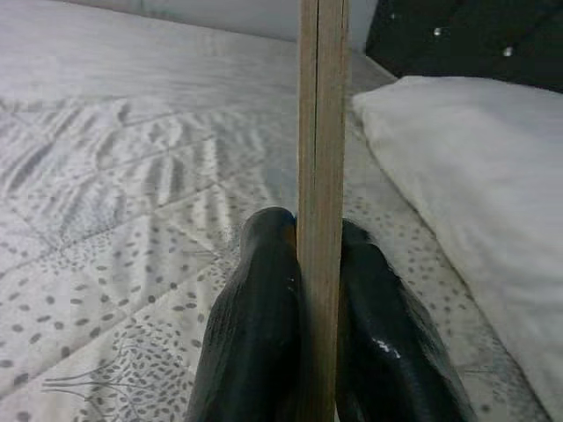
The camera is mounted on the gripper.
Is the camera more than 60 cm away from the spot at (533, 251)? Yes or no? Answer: no
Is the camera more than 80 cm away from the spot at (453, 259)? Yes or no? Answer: no
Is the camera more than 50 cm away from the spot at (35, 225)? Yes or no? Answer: no
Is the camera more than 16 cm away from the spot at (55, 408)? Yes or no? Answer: yes
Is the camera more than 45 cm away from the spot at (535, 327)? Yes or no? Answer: no
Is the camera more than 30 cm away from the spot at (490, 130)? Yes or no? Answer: yes
